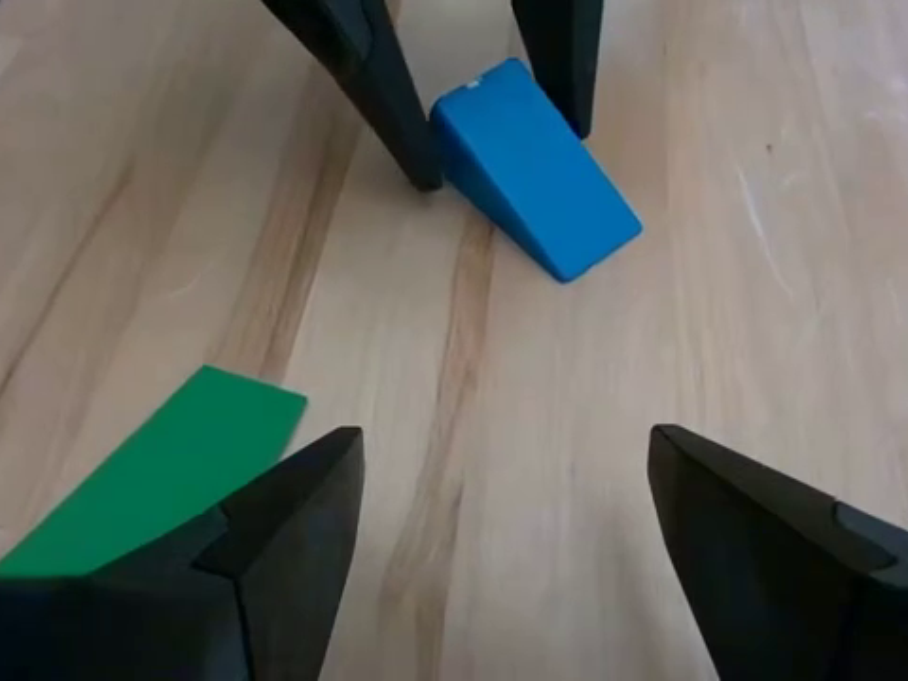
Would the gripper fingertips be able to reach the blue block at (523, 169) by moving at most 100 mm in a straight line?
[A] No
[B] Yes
B
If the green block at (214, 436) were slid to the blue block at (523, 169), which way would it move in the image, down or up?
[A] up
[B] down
A
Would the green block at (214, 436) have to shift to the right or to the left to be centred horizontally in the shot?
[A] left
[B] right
B
